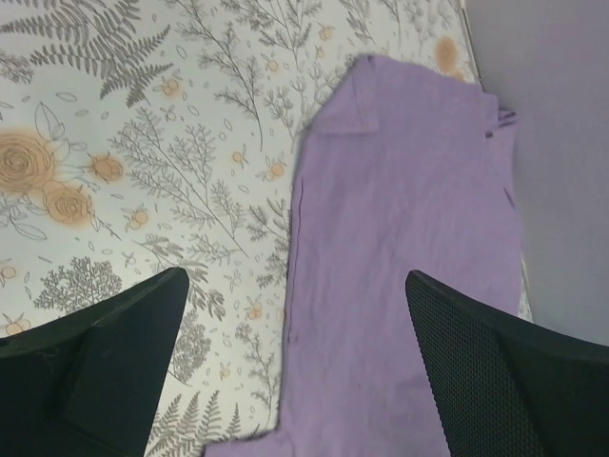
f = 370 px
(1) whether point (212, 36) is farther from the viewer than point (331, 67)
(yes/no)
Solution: No.
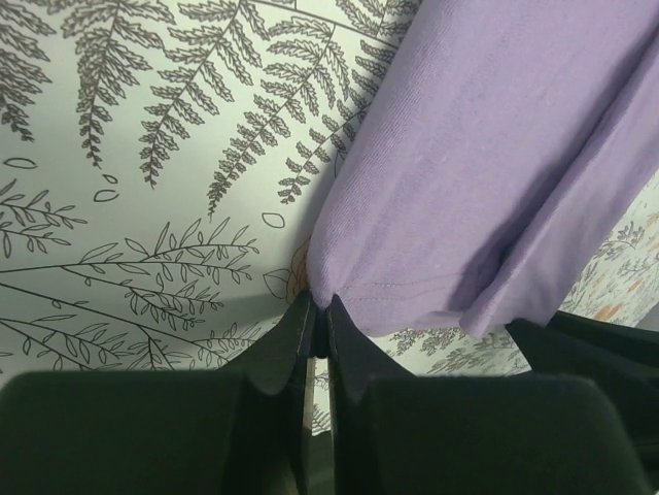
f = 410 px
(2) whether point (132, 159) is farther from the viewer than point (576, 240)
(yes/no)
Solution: No.
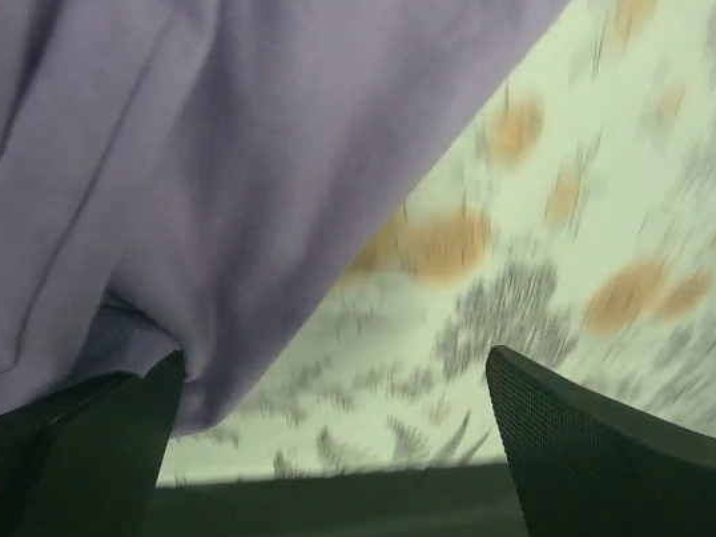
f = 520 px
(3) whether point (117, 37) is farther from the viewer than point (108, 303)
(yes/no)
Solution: No.
